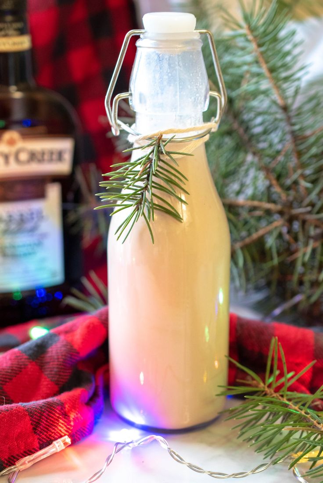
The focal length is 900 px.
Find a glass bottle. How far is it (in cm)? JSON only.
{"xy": [177, 259], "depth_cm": 43.9}
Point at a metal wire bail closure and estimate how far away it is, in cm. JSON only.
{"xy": [127, 95], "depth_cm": 45.2}
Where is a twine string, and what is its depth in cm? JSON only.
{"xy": [177, 131], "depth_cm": 43.1}
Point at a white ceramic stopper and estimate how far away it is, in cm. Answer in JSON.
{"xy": [169, 22], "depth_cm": 42.5}
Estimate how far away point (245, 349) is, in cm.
50.7
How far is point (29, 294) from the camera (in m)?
0.641
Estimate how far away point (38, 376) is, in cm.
47.9
